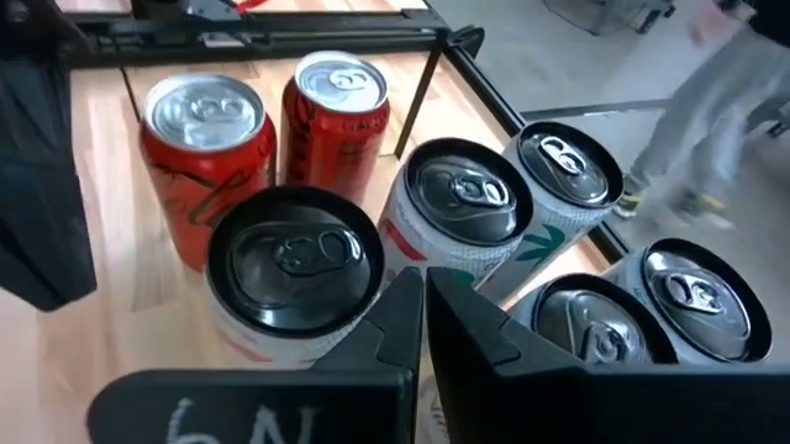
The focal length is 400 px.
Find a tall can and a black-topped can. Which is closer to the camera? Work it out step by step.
Tall can: at (206, 128), depth ~ 18.5 cm
Black-topped can: at (294, 265), depth ~ 12.2 cm
Compare the depths: 12.2 < 18.5
Closer to the camera: black-topped can
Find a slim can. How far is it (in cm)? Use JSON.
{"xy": [569, 170], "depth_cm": 18.1}
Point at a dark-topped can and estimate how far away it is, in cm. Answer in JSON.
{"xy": [577, 310], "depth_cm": 13.8}
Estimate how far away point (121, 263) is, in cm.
30.7
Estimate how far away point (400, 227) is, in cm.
15.4
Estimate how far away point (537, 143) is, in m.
0.19
